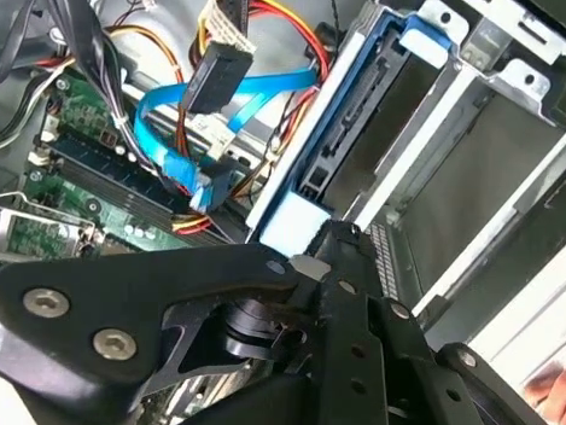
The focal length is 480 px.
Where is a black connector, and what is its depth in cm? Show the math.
Location: (222, 68)
Edges: (200, 112), (234, 47)
Apparent size = sqrt((234 - 200)^2 + (112 - 47)^2) = 73 px
Real size ≈ 2.4 cm
Depth = focal length * real size / apparent size = 480 * 2.4 / 73 = 15.8 cm
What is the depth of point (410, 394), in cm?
9.8
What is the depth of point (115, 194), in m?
0.329
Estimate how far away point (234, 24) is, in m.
0.186
